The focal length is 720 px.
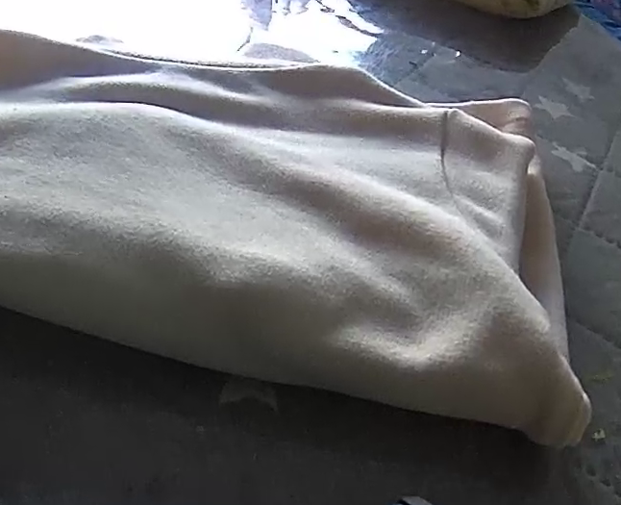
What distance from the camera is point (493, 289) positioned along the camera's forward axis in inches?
7.02

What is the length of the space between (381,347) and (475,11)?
34.0 centimetres

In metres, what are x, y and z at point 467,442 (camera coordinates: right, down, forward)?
(0.042, 0.048, 0.178)

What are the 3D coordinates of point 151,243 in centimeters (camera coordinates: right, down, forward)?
(-4.0, -0.2, 17.7)

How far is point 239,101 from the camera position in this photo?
0.251m

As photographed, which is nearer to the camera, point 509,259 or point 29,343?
point 29,343

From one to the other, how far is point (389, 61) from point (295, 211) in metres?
0.179

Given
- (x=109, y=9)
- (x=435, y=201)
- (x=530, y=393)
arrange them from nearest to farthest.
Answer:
1. (x=530, y=393)
2. (x=435, y=201)
3. (x=109, y=9)

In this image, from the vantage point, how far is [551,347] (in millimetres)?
166

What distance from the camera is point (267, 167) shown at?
0.702 ft

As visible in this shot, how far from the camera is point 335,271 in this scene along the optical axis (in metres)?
0.181

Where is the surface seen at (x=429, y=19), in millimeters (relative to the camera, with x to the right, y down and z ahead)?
(76, -139, 413)

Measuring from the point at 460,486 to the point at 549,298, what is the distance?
0.066 meters

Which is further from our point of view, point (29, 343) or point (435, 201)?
point (435, 201)

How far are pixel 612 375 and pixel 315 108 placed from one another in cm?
13.7

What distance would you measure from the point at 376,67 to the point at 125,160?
0.175 meters

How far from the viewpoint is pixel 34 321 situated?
0.187 m

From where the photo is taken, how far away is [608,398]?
0.197 metres

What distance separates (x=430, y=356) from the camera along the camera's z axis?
0.168 m

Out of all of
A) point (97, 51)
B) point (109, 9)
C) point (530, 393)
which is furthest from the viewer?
point (109, 9)

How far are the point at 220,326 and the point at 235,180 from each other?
0.182 feet

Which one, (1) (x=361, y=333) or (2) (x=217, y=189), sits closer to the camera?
(1) (x=361, y=333)

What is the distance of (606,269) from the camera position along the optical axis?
0.245m
